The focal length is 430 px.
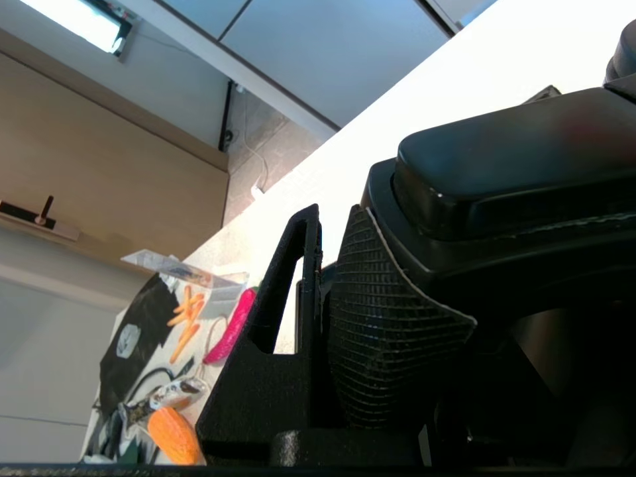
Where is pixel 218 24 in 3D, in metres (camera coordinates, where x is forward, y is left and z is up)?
(1.686, 0.388, 0.836)

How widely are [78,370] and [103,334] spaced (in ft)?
0.62

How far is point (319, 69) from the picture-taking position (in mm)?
1867

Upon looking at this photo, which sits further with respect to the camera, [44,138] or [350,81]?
[44,138]

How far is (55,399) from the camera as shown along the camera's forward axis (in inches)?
69.07

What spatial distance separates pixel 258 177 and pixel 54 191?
1.18 meters

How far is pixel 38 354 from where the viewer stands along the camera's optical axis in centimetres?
179.3

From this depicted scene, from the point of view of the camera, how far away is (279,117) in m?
2.96

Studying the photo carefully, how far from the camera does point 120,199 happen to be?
2583 millimetres

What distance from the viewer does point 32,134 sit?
237.5 centimetres

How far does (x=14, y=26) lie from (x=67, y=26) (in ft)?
1.46

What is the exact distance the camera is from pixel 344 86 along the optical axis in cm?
194.0

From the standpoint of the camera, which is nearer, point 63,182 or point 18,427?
point 18,427

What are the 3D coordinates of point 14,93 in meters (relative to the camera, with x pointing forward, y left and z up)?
(2.411, 1.696, 0.813)

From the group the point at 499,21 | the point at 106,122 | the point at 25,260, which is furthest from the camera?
the point at 106,122

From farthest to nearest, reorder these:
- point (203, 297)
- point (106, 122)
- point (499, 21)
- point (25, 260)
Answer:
point (106, 122) → point (25, 260) → point (203, 297) → point (499, 21)

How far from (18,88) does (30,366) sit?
1.63 meters

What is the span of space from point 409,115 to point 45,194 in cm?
236.5

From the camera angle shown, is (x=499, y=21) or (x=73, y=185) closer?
(x=499, y=21)

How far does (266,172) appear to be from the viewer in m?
2.82

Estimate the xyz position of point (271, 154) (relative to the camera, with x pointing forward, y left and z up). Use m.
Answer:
(2.853, 0.306, 0.554)

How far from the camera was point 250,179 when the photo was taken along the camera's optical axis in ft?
9.75

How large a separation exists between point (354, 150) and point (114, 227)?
2267mm
